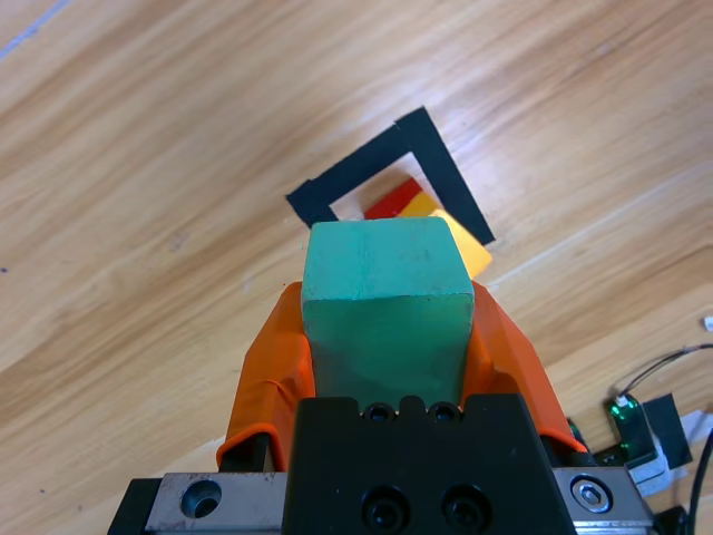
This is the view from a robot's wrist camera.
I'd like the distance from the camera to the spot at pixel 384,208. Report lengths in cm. 27.3 cm from the camera.
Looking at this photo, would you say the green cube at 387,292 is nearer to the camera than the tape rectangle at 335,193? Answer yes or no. yes
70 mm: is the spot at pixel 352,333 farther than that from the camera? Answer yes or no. yes
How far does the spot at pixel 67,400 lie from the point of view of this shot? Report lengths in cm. I'd estimate 33.7 cm.
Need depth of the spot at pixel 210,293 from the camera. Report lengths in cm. The spot at pixel 210,293 sits about 30.6 cm away.
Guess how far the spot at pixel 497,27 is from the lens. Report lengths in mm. Somewhere near 249 mm.
